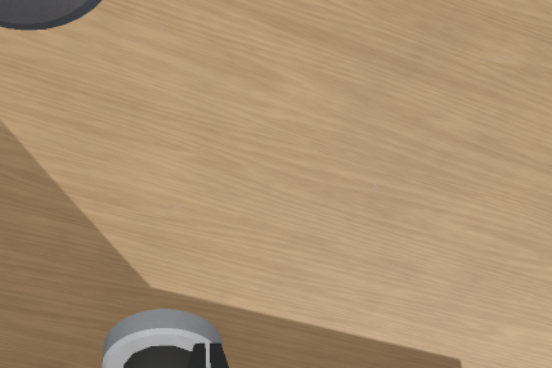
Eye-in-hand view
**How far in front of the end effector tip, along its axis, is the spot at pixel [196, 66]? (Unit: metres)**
0.223 m along the approach axis.

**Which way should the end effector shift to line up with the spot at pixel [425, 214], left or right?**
Should be right.

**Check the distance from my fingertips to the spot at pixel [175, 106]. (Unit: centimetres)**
About 23.8 cm.

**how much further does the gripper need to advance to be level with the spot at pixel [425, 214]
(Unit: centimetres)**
Estimated 22.5 cm.

